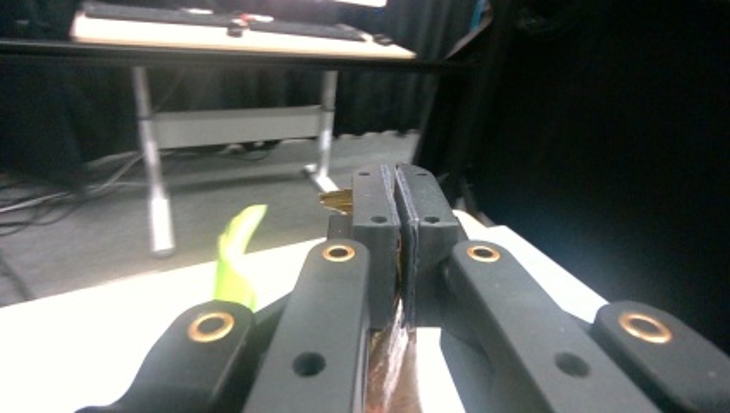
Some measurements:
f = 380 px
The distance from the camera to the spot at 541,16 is 1.18 m.
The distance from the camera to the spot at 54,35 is 1.08 m.
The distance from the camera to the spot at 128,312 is 0.35 m.
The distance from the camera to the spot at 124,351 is 0.31 m.
